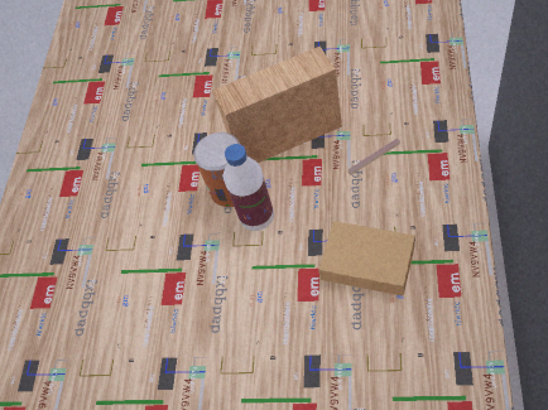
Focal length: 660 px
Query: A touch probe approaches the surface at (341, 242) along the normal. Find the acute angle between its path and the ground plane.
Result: approx. 90 deg
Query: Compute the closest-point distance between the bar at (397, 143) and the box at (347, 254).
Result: approx. 4.4 inches
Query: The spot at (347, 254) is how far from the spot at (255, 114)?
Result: approx. 10.5 inches
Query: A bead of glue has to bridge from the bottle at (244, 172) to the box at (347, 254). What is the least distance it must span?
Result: approx. 4.1 inches
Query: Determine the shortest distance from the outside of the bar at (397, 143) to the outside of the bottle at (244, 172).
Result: approx. 5.5 inches
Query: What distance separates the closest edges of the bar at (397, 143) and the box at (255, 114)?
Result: approx. 3.4 inches
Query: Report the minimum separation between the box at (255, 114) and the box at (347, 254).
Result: approx. 7.4 inches
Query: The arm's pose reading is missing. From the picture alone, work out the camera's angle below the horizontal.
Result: approx. 55 deg
